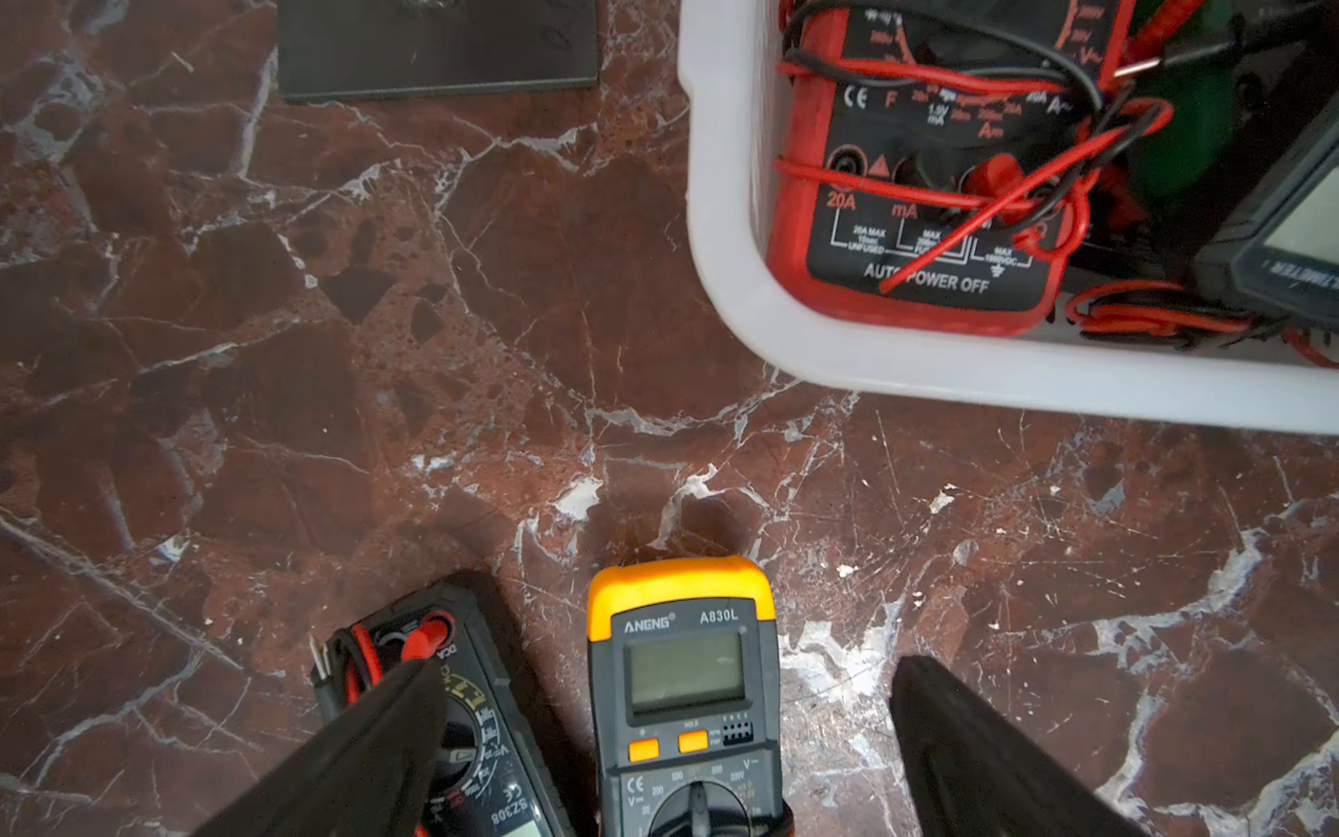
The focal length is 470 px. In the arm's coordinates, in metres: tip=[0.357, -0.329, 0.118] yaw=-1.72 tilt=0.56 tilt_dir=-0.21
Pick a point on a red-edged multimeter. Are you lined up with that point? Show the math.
Red-edged multimeter: pixel (913, 134)
Where the gripper would land: (658, 588)
Error right in the image ≈ 0.070 m
Error up in the image ≈ 0.126 m
Image right, in the arm's axes = (cos(yaw), sin(yaw)) = (cos(-1.72), sin(-1.72)) = (-0.149, -0.989)
Image up, in the arm's axes = (-sin(yaw), cos(yaw)) = (0.989, -0.149)
Move = error right × image right + error up × image up = 0.070 × (-0.149, -0.989) + 0.126 × (0.989, -0.149) = (0.114, -0.088) m
New position = tip + move = (0.357, -0.329) + (0.114, -0.088) = (0.471, -0.417) m
Length of the move = √(0.114² + (-0.088)²) = 0.144 m
Lined up (within 0.02 m)? 0.144 ≥ 0.02, so no
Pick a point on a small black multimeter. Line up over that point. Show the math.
Small black multimeter: pixel (681, 617)
Where the gripper would land: (658, 588)
Error right in the image ≈ 0.008 m
Error up in the image ≈ -0.010 m
Image right, in the arm's axes = (cos(yaw), sin(yaw)) = (cos(-1.72), sin(-1.72)) = (-0.149, -0.989)
Image up, in the arm's axes = (-sin(yaw), cos(yaw)) = (0.989, -0.149)
Move = error right × image right + error up × image up = 0.008 × (-0.149, -0.989) + (-0.010) × (0.989, -0.149) = (-0.011, -0.006) m
New position = tip + move = (0.357, -0.329) + (-0.011, -0.006) = (0.346, -0.335) m
Length of the move = √((-0.011)² + (-0.006)²) = 0.013 m
Lined up already (within 0.02 m)? 0.013 < 0.02, so yes
